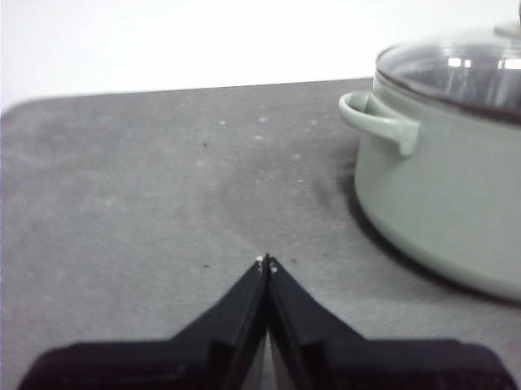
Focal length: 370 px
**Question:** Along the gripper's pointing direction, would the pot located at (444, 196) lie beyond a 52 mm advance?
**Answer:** Yes.

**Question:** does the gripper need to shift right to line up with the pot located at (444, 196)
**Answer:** Yes.

